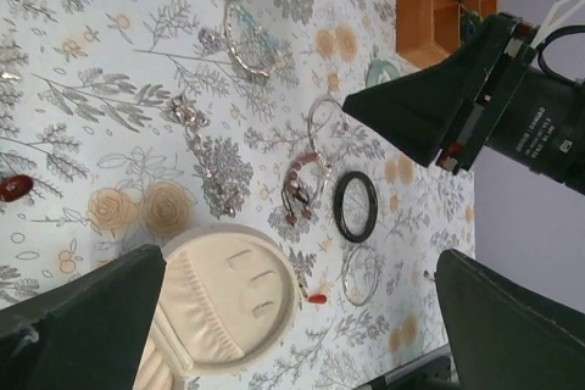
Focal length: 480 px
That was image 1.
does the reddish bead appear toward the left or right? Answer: Left
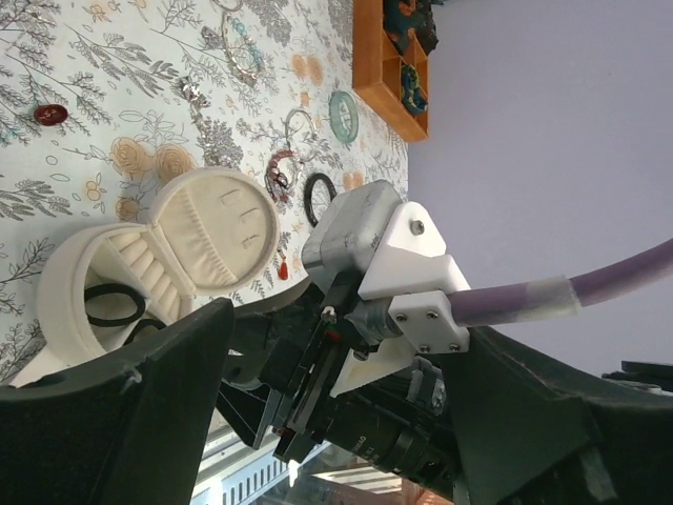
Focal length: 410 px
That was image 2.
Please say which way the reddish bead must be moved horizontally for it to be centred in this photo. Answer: Right
